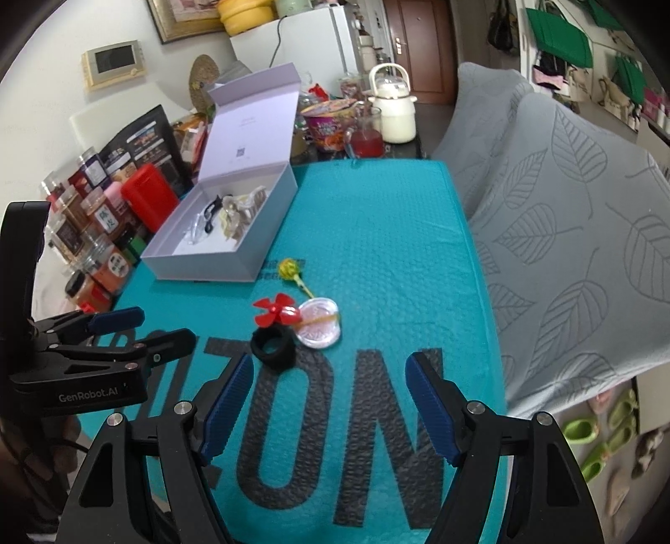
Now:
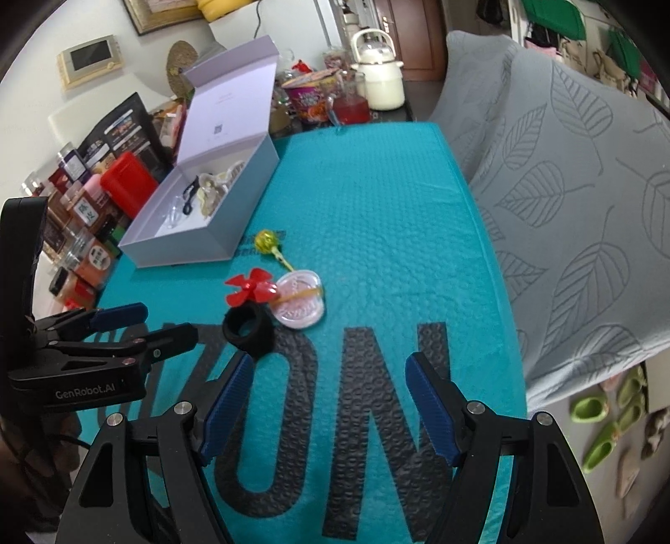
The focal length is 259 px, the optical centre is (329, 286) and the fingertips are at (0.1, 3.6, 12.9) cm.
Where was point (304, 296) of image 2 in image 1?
[323, 321]
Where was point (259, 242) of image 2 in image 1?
[283, 269]
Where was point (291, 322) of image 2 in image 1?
[311, 343]
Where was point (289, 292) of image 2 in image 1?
[310, 316]
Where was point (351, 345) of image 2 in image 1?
[362, 364]
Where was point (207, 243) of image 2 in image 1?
[231, 265]
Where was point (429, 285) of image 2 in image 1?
[430, 316]
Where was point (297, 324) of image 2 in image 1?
[317, 345]
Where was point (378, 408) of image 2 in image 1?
[384, 416]
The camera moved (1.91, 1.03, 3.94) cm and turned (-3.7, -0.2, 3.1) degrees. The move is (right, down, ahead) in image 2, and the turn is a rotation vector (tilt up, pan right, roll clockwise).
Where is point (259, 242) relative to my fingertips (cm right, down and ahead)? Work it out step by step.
In image 1: (283, 269)
Lens distortion: too large to triangulate
Depth by eye ~ 26.9 cm
Right of the camera ~ -7.5 cm
Down from the camera ~ -4.7 cm
From the fingertips = (right, down, depth) - fingertips = (-7.5, -4.7, 26.9) - (0.1, 3.6, 12.9) = (-7.6, -8.3, 14.0) cm
Would the fingertips close on that exact spot? no
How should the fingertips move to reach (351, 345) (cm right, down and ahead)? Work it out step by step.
In image 1: (362, 364)
Lens distortion: too large to triangulate
Depth by eye ~ 20.6 cm
Right of the camera = (x - centre x) * depth / focal length = (351 - 329) * 20.6 / 259 = 1.7 cm
Down from the camera = (y - centre y) * depth / focal length = (345 - 286) * 20.6 / 259 = 4.7 cm
From the fingertips = (right, down, depth) - fingertips = (1.7, 4.7, 20.6) - (0.1, 3.6, 12.9) = (1.6, 1.1, 7.7) cm
Would the fingertips close on that exact spot? no
